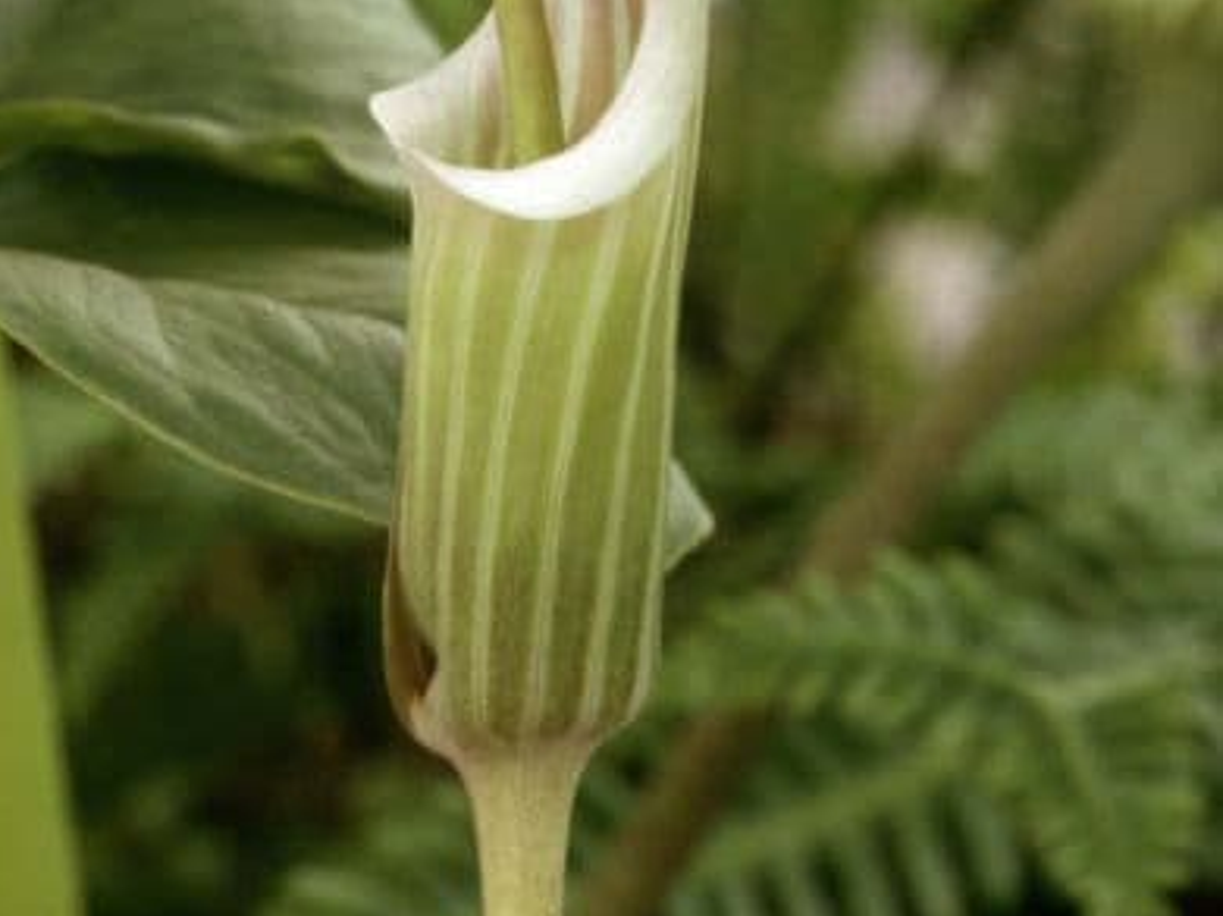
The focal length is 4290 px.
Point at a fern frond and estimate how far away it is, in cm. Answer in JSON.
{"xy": [1005, 719], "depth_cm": 56.4}
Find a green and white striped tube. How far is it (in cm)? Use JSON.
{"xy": [553, 221], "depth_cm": 36.1}
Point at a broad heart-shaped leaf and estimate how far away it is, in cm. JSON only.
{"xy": [211, 318], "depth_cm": 39.8}
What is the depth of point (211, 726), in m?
0.712
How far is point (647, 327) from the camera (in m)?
0.369
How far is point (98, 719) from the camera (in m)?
0.711
